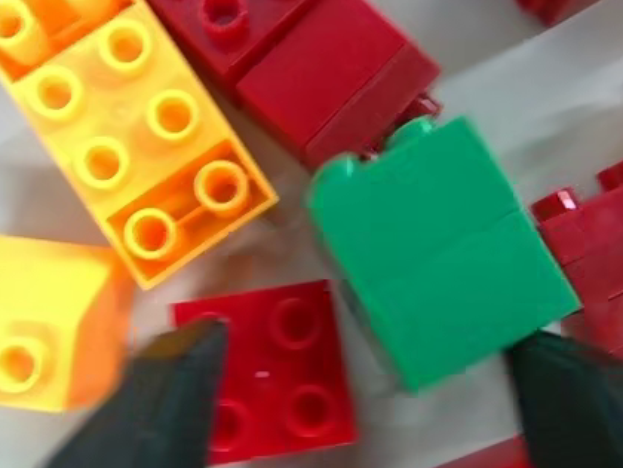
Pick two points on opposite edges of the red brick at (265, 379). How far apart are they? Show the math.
Real size ~ 3.0 cm
Opposite edges: (249, 291), (280, 454)
Size in pixels = sqrt((280 - 249)**2 + (454 - 291)**2) = 166 px
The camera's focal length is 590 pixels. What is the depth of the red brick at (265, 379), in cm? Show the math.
Depth = focal length * real size / size in pixels = 590 * 3.0 / 166 = 10.7 cm
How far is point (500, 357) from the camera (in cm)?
11.9
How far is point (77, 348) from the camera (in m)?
0.101
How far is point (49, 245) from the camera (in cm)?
11.7
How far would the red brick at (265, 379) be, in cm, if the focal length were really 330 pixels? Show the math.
Depth = focal length * real size / size in pixels = 330 * 3.0 / 166 = 6.0 cm
